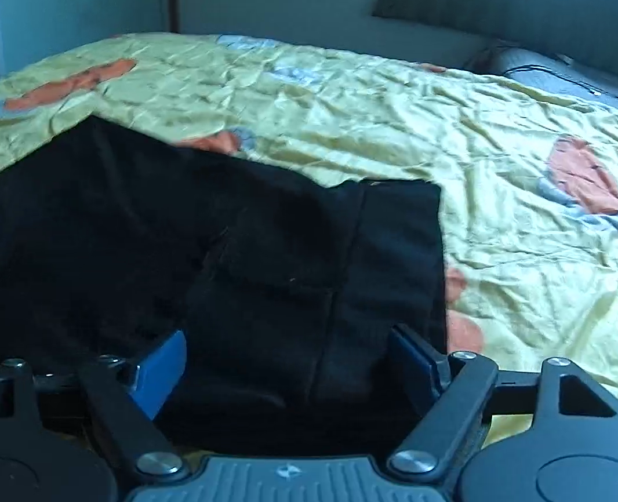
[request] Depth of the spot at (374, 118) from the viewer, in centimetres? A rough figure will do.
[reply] 40 cm
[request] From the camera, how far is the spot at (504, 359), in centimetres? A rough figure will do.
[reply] 19 cm
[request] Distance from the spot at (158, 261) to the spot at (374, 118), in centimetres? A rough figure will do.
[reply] 28 cm
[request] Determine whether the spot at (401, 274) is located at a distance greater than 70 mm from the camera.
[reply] yep
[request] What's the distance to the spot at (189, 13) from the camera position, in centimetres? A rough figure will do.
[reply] 137 cm
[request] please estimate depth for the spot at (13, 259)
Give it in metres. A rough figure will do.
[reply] 0.18 m
